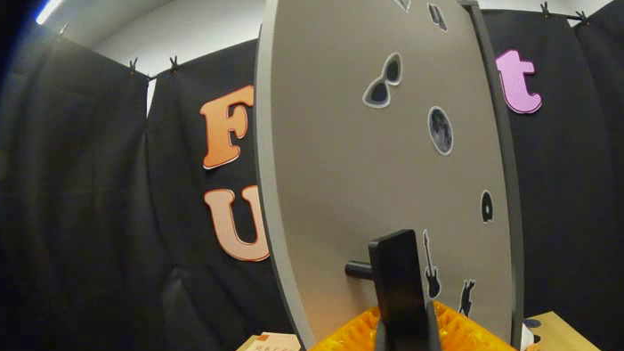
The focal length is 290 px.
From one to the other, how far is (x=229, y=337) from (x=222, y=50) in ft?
4.251

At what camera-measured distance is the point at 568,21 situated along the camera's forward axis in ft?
2.211

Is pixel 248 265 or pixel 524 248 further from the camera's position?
pixel 248 265

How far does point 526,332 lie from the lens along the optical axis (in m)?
0.468

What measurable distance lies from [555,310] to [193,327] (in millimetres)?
1363

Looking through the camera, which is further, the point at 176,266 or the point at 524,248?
the point at 176,266

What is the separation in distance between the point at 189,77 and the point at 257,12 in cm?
63.4

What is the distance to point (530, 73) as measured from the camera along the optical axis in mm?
720

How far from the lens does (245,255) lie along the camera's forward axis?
3.146 ft

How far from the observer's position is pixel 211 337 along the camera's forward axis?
3.184 ft

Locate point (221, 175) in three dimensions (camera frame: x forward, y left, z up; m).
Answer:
(1.004, 0.327, 0.004)

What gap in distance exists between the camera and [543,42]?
2.318 ft

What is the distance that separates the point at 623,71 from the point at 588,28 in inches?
11.04

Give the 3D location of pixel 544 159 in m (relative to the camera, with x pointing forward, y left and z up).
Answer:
(0.692, -0.706, 0.067)

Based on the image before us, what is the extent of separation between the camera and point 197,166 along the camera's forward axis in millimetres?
1048

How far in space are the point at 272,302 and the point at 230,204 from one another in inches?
15.90

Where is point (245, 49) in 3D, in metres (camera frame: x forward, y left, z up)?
(1.054, 0.308, 0.558)

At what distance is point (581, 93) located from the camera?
647 millimetres

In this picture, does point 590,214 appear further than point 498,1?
No

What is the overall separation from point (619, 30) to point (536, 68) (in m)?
0.417

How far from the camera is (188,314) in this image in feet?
3.170
